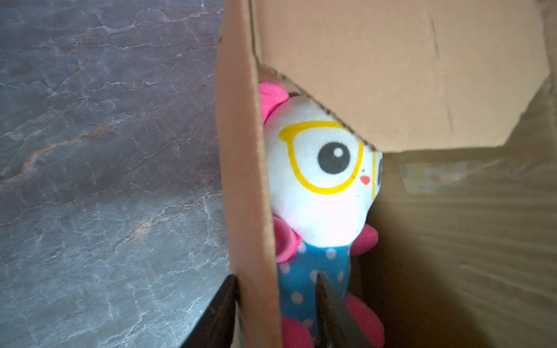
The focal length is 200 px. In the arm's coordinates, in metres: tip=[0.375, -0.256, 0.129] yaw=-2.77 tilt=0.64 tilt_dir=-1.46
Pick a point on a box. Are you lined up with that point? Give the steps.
Box: at (430, 75)
Where the gripper would land if it went straight down: (253, 241)
Gap right in the image: about 0.043 m
Gap up in the image: about 0.074 m
Image right, in the arm's axes = (cos(yaw), sin(yaw)) = (cos(-2.77), sin(-2.77)) = (-0.932, -0.363)
Image up, in the arm's axes = (-sin(yaw), cos(yaw)) = (0.363, -0.932)
Move = gap right * image right + gap up * image up = 0.043 * (-0.932, -0.363) + 0.074 * (0.363, -0.932) = (-0.013, -0.085) m
Goal = tip + move = (0.375, -0.256) + (-0.013, -0.085) = (0.362, -0.341) m
Length of the move = sqrt((-0.013)^2 + (-0.085)^2) = 0.086 m
Lined up (within 0.02 m)? 0.086 >= 0.02, so no
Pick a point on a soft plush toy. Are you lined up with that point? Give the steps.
Soft plush toy: at (323, 169)
Where the gripper would land if it went straight down: (253, 241)
Gap right in the image: about 0.034 m
Gap up in the image: about 0.055 m
Image right, in the arm's axes = (cos(yaw), sin(yaw)) = (cos(-2.77), sin(-2.77)) = (-0.932, -0.363)
Image up, in the arm's axes = (-sin(yaw), cos(yaw)) = (0.363, -0.932)
Move = gap right * image right + gap up * image up = 0.034 * (-0.932, -0.363) + 0.055 * (0.363, -0.932) = (-0.012, -0.064) m
Goal = tip + move = (0.375, -0.256) + (-0.012, -0.064) = (0.363, -0.320) m
Length of the move = sqrt((-0.012)^2 + (-0.064)^2) = 0.065 m
Lined up (within 0.02 m)? 0.065 >= 0.02, so no
